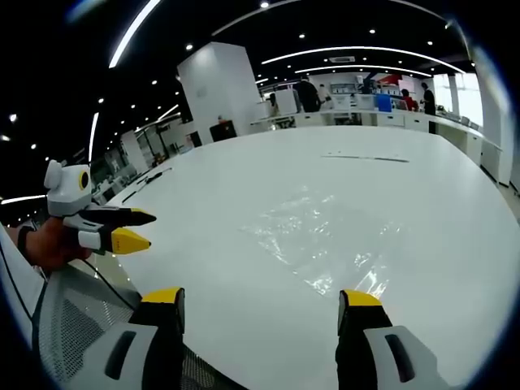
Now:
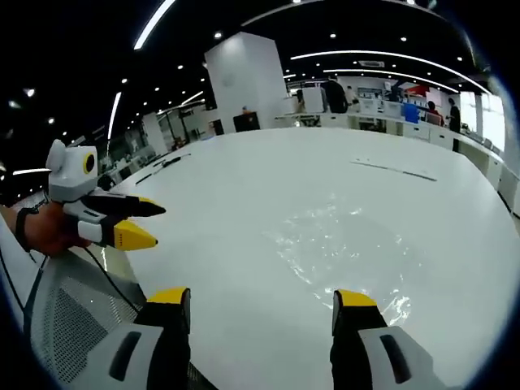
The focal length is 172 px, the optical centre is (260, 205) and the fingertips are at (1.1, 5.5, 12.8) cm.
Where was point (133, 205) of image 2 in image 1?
[126, 216]
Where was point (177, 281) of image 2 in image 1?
[171, 282]
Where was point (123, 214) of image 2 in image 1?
[118, 223]
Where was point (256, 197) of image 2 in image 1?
[236, 199]
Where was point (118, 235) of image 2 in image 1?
[115, 241]
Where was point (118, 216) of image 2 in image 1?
[114, 225]
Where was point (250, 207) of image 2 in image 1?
[232, 208]
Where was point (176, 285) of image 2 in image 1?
[170, 286]
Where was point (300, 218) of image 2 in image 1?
[277, 211]
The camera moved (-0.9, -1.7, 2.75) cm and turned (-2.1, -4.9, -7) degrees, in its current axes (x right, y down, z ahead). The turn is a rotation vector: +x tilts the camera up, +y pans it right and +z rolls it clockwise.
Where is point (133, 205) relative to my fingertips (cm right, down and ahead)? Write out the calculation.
Match in image 1: (126, 216)
Lens distortion: too large to triangulate
Depth by eye ≈ 20.7 cm
Right of the camera ≈ -19.2 cm
Down from the camera ≈ 0.1 cm
From the fingertips = (right, down, depth) - fingertips = (-19.2, 0.1, 20.7) - (1.1, 5.5, 12.8) = (-20.3, -5.4, 7.9) cm
Between the fingers? no
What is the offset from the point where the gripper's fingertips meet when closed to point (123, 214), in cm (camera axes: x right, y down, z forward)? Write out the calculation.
Match in image 1: (118, 223)
Lens distortion: too large to triangulate
Depth by eye ≈ 19.7 cm
Right of the camera ≈ -20.6 cm
Down from the camera ≈ 1.3 cm
From the fingertips = (right, down, depth) - fingertips = (-20.6, 1.3, 19.7) - (1.1, 5.5, 12.8) = (-21.7, -4.2, 6.9) cm
Between the fingers? no
